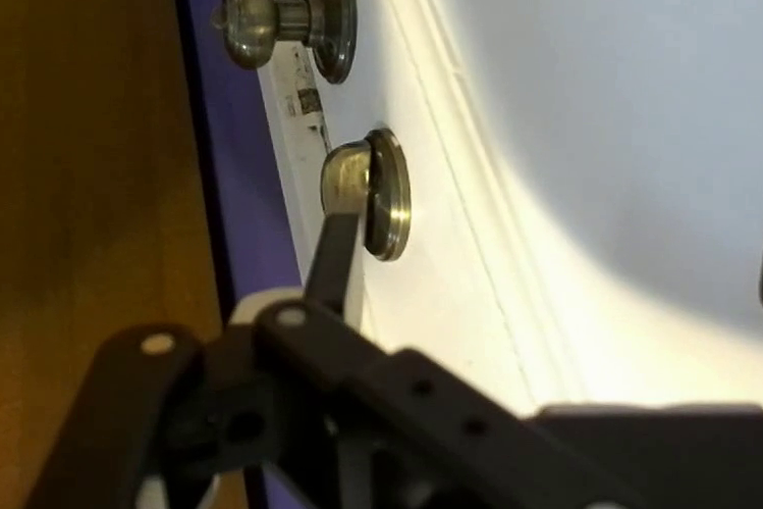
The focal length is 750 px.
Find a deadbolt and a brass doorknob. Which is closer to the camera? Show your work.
Deadbolt: at (363, 171), depth ~ 34.9 cm
Brass doorknob: at (259, 18), depth ~ 38.9 cm
Comparison: 34.9 < 38.9
Answer: deadbolt
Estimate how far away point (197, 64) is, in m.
0.941
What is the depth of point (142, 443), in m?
0.089
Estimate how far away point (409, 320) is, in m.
0.347
